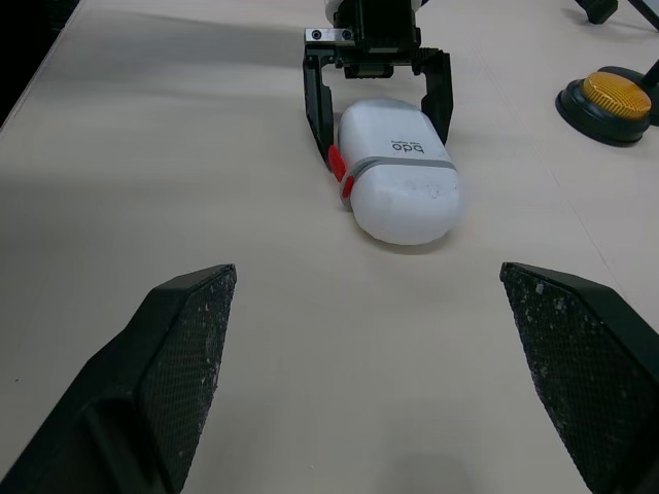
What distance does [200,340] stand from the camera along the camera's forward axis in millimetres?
77

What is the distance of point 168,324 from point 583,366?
72mm

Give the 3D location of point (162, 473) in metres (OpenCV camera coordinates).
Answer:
(-0.027, 0.036, 0.064)

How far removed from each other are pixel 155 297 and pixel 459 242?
0.692 ft

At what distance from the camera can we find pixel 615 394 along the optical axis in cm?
6.3

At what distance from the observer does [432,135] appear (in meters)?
0.262

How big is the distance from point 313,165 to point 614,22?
1.818 feet

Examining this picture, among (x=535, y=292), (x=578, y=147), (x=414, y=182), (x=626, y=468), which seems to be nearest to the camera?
(x=626, y=468)

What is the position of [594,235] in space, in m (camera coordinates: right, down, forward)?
(0.183, -0.009, 0.277)

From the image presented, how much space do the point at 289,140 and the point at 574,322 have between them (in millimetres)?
244

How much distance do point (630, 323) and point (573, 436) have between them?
0.024 m

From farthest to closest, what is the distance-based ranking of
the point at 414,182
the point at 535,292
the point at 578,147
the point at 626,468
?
the point at 578,147
the point at 414,182
the point at 535,292
the point at 626,468

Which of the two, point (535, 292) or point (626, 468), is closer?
point (626, 468)

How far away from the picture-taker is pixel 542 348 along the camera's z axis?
84 millimetres

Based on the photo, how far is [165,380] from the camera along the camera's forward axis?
0.063 metres

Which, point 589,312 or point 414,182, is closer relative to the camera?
point 589,312

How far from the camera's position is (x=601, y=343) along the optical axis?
0.066 m

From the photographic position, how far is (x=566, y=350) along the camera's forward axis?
0.076 metres

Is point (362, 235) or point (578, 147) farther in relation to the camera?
point (578, 147)

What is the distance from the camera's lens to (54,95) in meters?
0.278

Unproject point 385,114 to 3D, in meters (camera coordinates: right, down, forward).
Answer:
(0.036, -0.089, 0.269)

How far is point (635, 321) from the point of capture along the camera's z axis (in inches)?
2.62

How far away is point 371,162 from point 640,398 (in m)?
0.191
